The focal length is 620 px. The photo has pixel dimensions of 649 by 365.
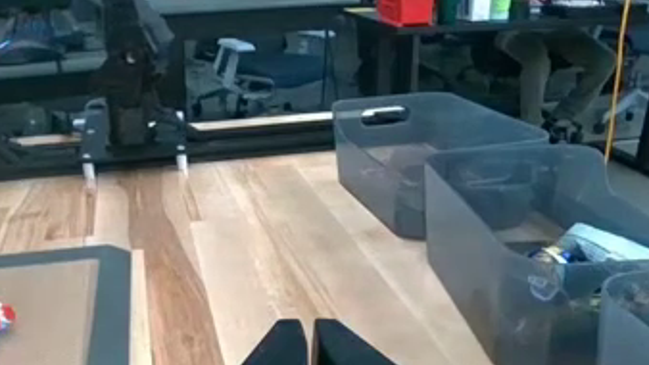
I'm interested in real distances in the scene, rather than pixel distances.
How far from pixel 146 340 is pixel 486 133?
0.388 meters

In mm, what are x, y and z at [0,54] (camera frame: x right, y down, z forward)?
(-587, -234, 1086)

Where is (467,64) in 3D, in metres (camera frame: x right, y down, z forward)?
(0.753, -0.625, 3.530)

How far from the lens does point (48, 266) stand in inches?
19.24

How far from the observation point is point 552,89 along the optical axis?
362.9 cm

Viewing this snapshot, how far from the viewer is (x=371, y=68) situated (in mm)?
3106

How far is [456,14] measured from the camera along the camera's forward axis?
2619 mm

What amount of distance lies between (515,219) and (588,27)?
2.711 metres

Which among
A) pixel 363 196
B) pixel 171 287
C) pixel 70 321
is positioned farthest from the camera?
pixel 363 196

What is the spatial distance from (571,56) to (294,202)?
3080 millimetres

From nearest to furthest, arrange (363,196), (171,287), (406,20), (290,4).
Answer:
1. (171,287)
2. (363,196)
3. (290,4)
4. (406,20)

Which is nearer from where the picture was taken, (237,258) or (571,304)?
(571,304)

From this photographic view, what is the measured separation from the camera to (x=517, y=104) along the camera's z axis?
3.664 meters

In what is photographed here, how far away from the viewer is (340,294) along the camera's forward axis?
0.454 m

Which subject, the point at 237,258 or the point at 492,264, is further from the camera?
the point at 237,258

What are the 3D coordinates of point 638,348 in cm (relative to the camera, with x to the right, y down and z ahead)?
(13.7, 7.4, 28.6)

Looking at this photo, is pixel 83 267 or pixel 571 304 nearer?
pixel 571 304

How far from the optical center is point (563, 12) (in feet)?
8.994

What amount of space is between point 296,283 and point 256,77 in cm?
289.6

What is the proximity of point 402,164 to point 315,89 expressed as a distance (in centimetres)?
290.6

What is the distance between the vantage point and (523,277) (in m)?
0.353

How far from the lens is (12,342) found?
0.384 metres

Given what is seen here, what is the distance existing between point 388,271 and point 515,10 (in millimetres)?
2539
